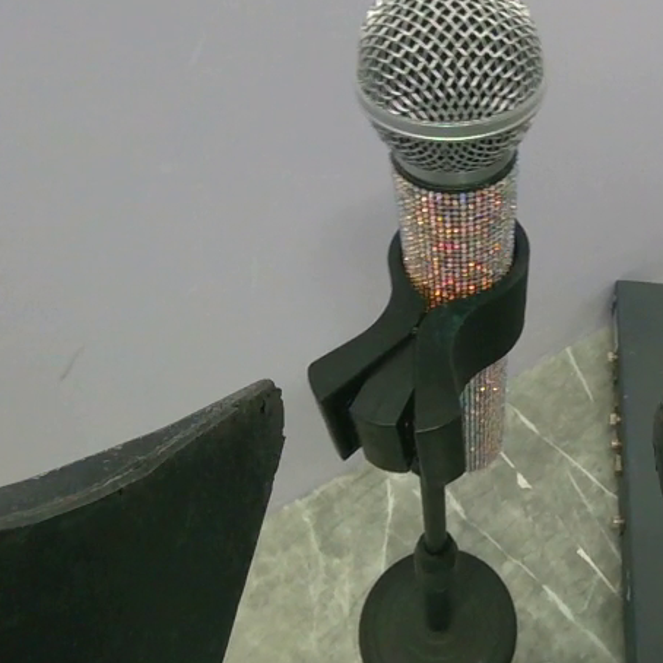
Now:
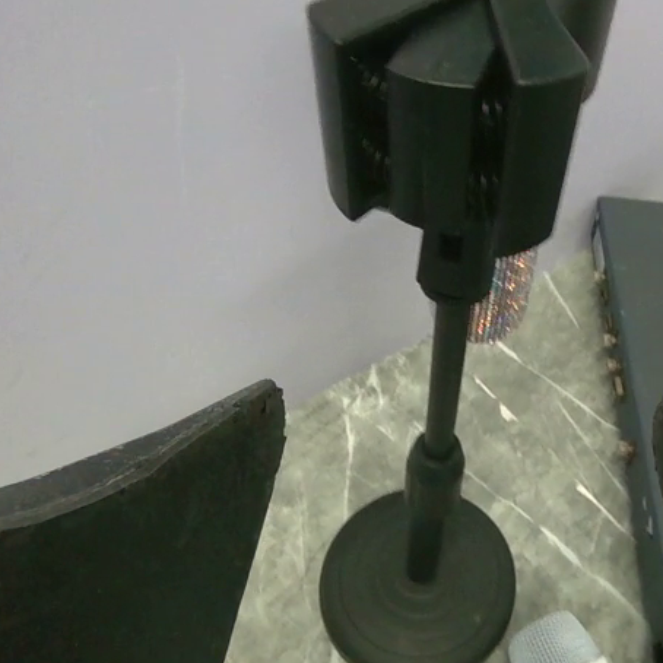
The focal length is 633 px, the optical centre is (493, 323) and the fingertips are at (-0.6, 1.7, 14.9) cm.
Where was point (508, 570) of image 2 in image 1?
[511, 621]
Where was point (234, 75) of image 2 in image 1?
[292, 253]
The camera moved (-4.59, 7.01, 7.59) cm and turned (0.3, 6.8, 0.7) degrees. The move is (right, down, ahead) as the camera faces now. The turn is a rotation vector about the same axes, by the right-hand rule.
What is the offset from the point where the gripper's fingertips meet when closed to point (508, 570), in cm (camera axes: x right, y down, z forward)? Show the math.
Match in image 1: (511, 621)
Lens distortion: small
Without the rotation = (511, 621) rotated by (-0.3, -6.8, -0.7) degrees = (439, 626)
Disparity in x = 439 - 508 = -69 px
Pixels from centre = 439 - 493 = -54 px
Depth = (focal length × move right - pixels from centre × move ahead) / disparity = (633 × (-4.59) - (-54) × 7.59) / (-69) = (-2905.47 - (-409.86)) / (-69) = -2495.61 / (-69) = 36.2 cm
Right of the camera = (x - centre x) × depth / focal length = (508 - 493) × 36.2 / 633 = 0.9 cm
Down from the camera = (y - centre y) × depth / focal length = (570 - 323) × 36.2 / 633 = 14.1 cm
Offset = (right, down, depth) - fingertips = (0.9, 14.1, 36.2) - (-0.6, 1.7, 14.9) = (1.5, 12.4, 21.3) cm
Between the fingers? no
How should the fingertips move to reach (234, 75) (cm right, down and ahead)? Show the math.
Match in image 1: (292, 253)
Lens distortion: small
Without the rotation = (292, 253) rotated by (-0.3, -6.8, -0.7) degrees = (205, 256)
Disparity in y = 256 - 75 = 181 px
Pixels from centre = 256 - 323 = -67 px
Depth = (focal length × move down - pixels from centre × move ahead) / disparity = (633 × 7.01 - (-67) × 7.59) / 181 = (4437.33 - (-508.53)) / 181 = 4945.86 / 181 = 27.3 cm
Right of the camera ≈ -11.3 cm
Down from the camera ≈ -10.8 cm
Offset = (right, down, depth) - fingertips = (-11.3, -10.8, 27.3) - (-0.6, 1.7, 14.9) = (-10.7, -12.5, 12.4) cm
Between the fingers? no
